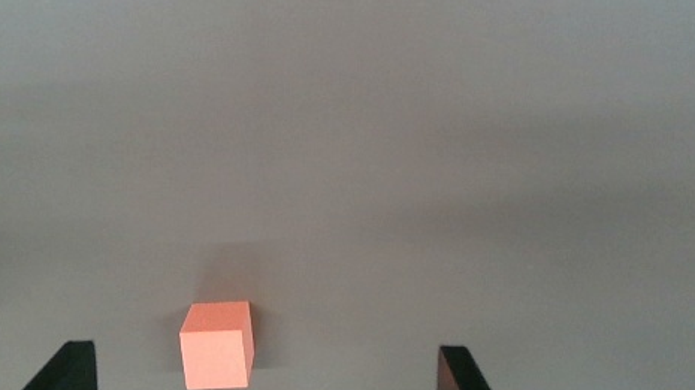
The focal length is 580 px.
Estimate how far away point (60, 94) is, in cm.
55.4
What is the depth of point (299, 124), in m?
0.56
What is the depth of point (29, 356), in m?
0.62
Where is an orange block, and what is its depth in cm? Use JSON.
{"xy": [218, 329], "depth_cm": 55.3}
